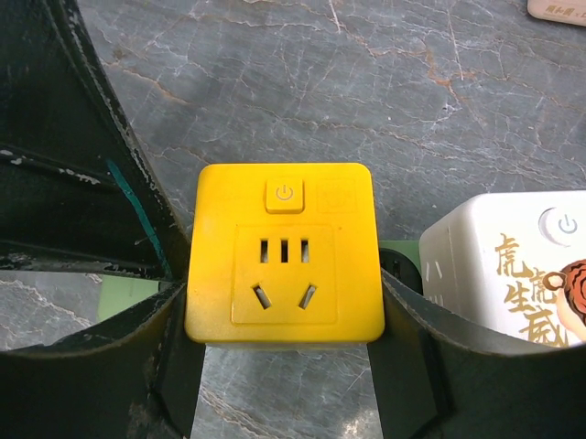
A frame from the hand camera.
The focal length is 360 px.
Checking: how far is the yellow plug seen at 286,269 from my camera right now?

~4.2 in

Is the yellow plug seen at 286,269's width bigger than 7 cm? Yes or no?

No

